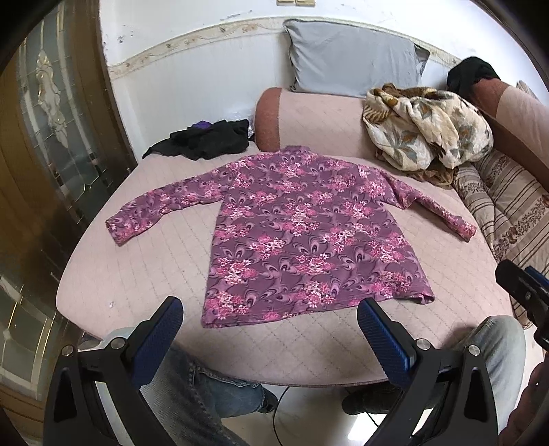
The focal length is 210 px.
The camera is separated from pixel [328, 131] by 68.1 centimeters.
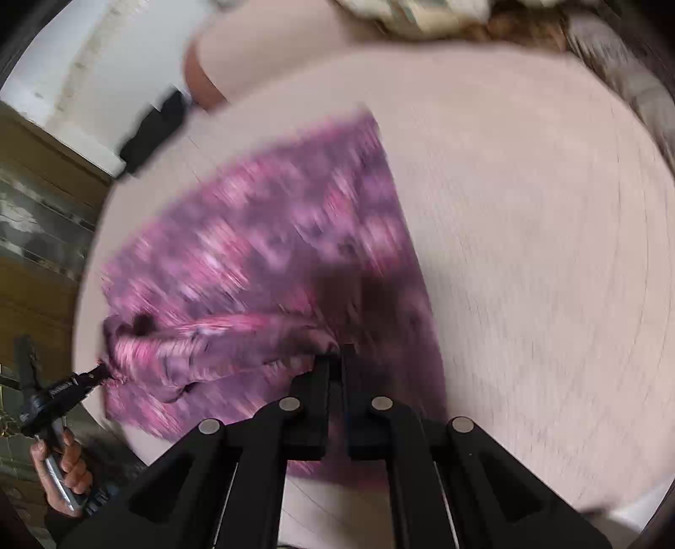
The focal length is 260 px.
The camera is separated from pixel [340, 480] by 12.9 centimeters.
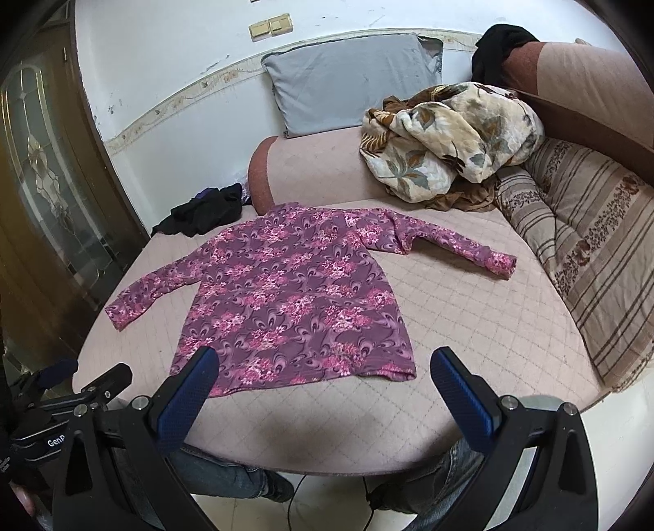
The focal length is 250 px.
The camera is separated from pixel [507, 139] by 42.6 centimeters.
